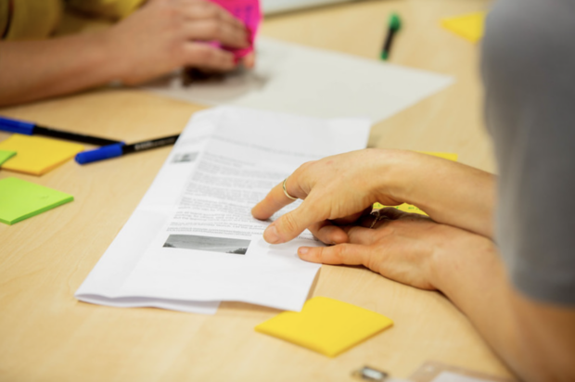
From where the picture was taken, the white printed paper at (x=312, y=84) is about 1039 millimetres away.
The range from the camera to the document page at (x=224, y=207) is 788 millimetres.
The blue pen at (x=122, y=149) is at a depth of 886 millimetres.
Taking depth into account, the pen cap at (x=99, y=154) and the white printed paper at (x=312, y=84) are 281 millimetres apart.
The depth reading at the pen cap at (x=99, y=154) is 878 millimetres.
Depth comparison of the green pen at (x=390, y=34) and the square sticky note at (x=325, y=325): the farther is the green pen.
